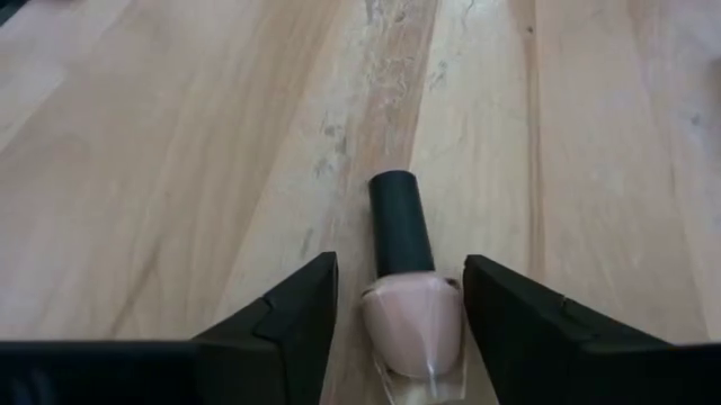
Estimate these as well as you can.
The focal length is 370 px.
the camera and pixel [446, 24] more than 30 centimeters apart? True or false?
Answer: False
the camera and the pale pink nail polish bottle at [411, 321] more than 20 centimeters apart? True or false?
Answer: False
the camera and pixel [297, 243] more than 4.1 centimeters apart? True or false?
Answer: True
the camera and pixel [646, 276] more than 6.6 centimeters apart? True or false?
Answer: True
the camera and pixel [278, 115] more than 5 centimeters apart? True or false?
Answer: True
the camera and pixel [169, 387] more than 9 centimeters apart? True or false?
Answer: False
